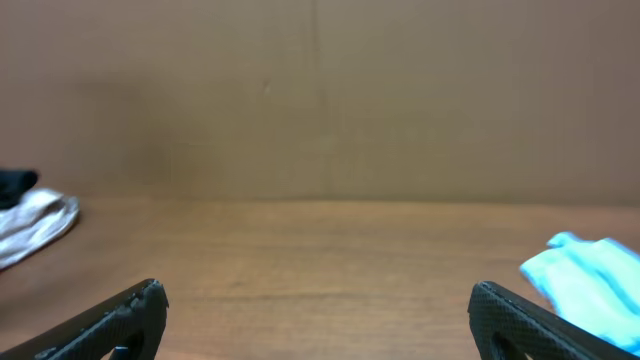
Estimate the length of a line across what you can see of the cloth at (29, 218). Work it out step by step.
True size ≈ 8.8 cm
Endpoints: (20, 203), (44, 243)
Apparent size = √((44 - 20)² + (243 - 203)²) = 47 px
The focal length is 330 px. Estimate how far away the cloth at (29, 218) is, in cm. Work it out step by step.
Depth = focal length × true size / apparent size = 330 × 8.8 / 47 = 61.8 cm
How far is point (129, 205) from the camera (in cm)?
74.5
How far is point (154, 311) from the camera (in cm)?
8.8
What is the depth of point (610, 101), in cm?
51.8
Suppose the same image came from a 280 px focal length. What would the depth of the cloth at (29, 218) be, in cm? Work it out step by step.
Depth = focal length × true size / apparent size = 280 × 8.8 / 47 = 52.4 cm
